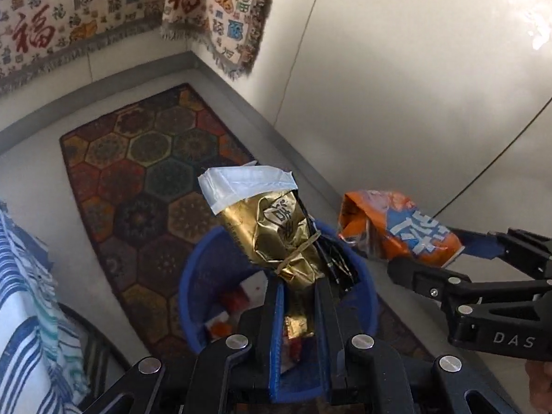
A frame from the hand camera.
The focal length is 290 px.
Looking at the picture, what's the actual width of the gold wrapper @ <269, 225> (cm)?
3.0 centimetres
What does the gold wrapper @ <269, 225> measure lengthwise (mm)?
44 millimetres
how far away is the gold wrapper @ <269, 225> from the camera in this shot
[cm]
12.0 centimetres
